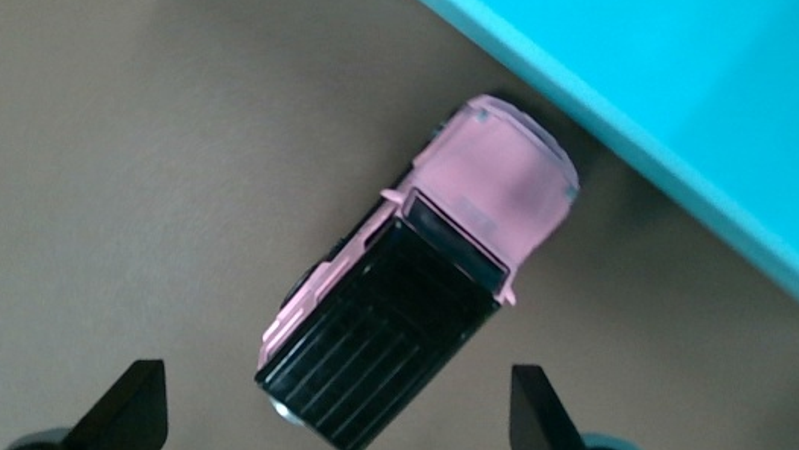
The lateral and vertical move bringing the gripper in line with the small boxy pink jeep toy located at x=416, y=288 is 2.1 cm right and 2.0 cm up.
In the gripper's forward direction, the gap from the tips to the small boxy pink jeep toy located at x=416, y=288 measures 1.5 cm.
